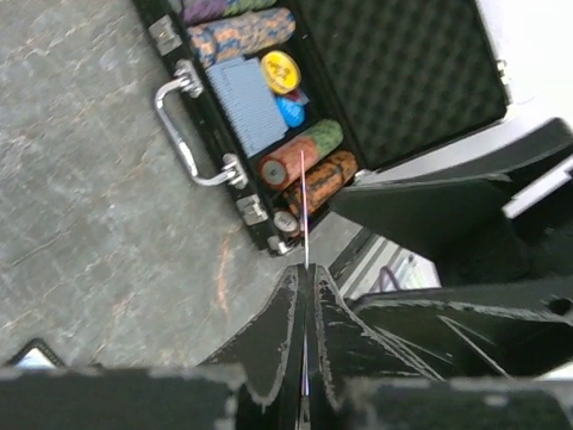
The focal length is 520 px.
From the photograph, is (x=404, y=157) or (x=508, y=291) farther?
(x=404, y=157)

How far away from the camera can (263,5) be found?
0.590 m

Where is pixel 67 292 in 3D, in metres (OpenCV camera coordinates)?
(-0.158, 0.056, 0.382)

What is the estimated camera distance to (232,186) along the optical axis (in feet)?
1.705

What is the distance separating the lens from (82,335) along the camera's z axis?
0.383 meters

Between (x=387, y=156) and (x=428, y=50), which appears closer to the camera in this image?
(x=428, y=50)

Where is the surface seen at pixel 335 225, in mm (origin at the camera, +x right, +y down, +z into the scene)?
(65, 14, 673)

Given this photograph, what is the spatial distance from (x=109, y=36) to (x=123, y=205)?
0.153 m

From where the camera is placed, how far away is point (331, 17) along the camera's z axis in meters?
0.641

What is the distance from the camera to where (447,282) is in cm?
27.2

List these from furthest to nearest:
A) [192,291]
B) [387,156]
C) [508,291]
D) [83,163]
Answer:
1. [387,156]
2. [192,291]
3. [83,163]
4. [508,291]

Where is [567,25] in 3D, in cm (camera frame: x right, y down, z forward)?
(32.5, -21.9, 57.5)

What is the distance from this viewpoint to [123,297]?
0.415 metres

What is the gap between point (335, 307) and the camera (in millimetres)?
107

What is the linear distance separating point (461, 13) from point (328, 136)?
0.716ft

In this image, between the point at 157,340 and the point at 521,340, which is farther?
the point at 157,340

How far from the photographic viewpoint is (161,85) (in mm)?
495

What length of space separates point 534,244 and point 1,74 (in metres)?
0.369

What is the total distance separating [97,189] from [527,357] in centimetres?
33.6

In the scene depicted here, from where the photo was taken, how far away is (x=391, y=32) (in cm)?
63.2

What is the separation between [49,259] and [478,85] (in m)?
0.518

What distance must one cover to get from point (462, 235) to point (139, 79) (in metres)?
0.334

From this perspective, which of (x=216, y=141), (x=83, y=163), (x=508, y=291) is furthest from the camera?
(x=216, y=141)
